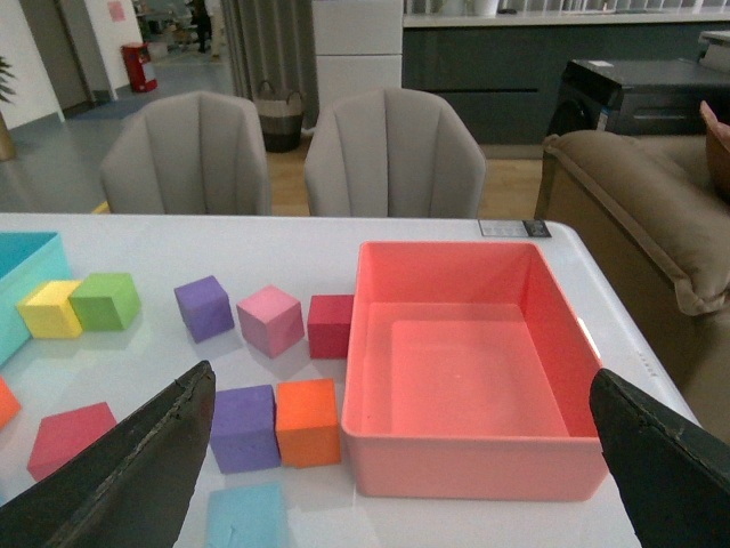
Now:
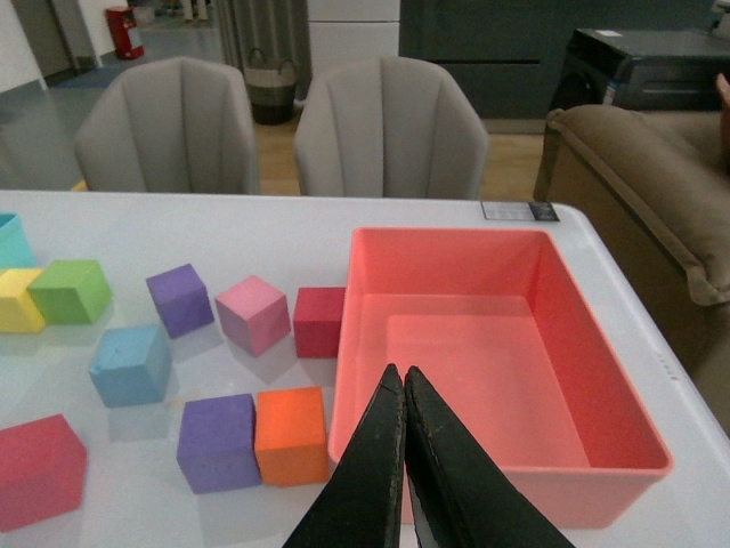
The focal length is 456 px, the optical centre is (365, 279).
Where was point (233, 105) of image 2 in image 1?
[247, 134]
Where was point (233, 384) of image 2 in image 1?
[253, 381]
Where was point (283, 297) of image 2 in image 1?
[298, 304]
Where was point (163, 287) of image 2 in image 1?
[190, 296]
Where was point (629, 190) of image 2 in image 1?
[620, 209]
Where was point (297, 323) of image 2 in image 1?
[310, 326]
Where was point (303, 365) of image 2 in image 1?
[316, 365]
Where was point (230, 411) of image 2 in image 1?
[254, 399]
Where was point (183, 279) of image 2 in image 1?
[207, 288]
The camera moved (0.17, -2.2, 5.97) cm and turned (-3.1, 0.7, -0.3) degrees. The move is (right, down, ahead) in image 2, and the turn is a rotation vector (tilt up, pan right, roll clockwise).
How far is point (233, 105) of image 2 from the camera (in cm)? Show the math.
Same point in image 1: (247, 134)
Lens distortion: small
Corrected for the turn = (247, 134) rotated by (3.1, -0.7, 0.3) degrees = (240, 105)
Shift in x = 240 − 233 = 7 px, too small to triangulate
Estimated depth ≈ 105.4 cm
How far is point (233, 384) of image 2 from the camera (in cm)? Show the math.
Same point in image 1: (253, 381)
Lens distortion: small
Corrected for the turn = (253, 381) rotated by (3.1, -0.7, 0.3) degrees = (248, 355)
Shift in y = 355 − 384 = -29 px
Pixels from centre = 355 − 279 = 76 px
Depth = (focal length × move down − pixels from centre × move ahead) ÷ shift = (456 × (-2.2) − 76 × 5.97) ÷ (-29) = (-1003.2 − 453.72) ÷ (-29) = -1456.92 ÷ (-29) = 50.2 cm
